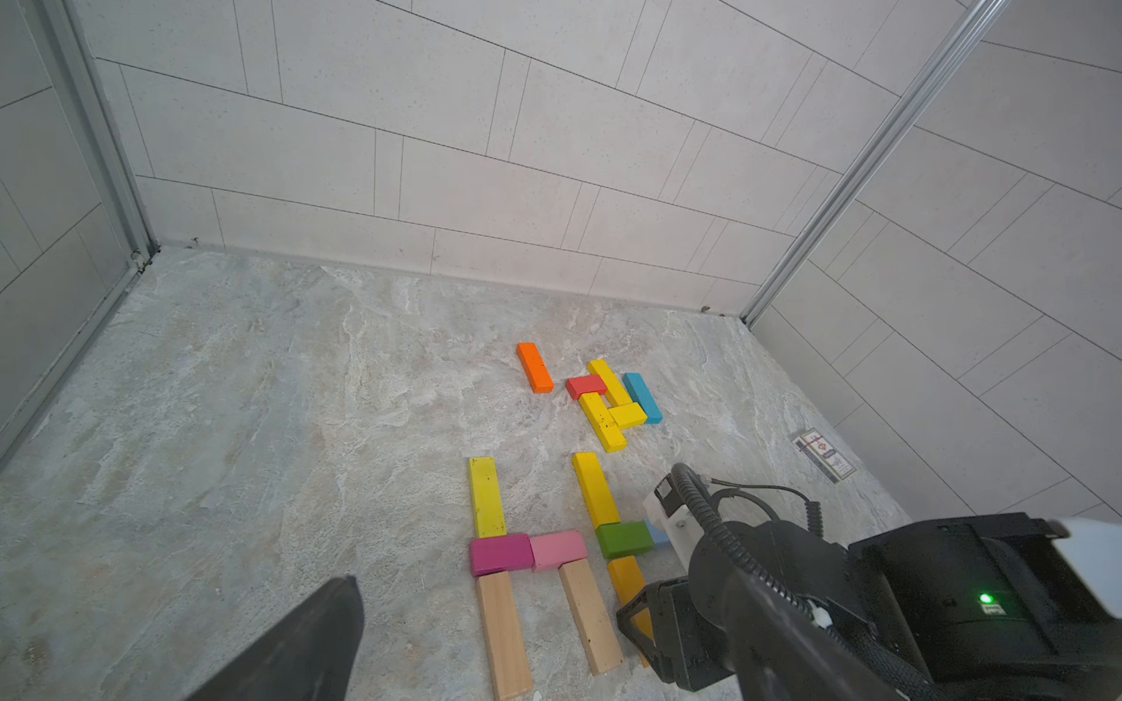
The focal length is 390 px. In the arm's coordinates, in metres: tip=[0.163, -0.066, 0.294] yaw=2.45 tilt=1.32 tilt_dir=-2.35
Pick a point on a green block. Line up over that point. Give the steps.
Green block: at (625, 538)
Going straight down, the gripper lands: below the image
Error right in the image ≈ 0.182 m
Error up in the image ≈ 0.165 m
Image right, in the arm's axes = (cos(yaw), sin(yaw)) = (cos(2.45), sin(2.45)) = (-0.770, 0.638)
Image up, in the arm's axes = (-sin(yaw), cos(yaw)) = (-0.638, -0.770)
Move = error right * image right + error up * image up = 0.182 * (-0.770, 0.638) + 0.165 * (-0.638, -0.770) = (-0.245, -0.011) m
New position = tip + move = (0.163, -0.066) + (-0.245, -0.011) = (-0.082, -0.077) m
Distance to move = sqrt((-0.245)^2 + (-0.011)^2) = 0.245 m
Lined up to begin with (within 0.02 m)? 0.245 >= 0.02, so no
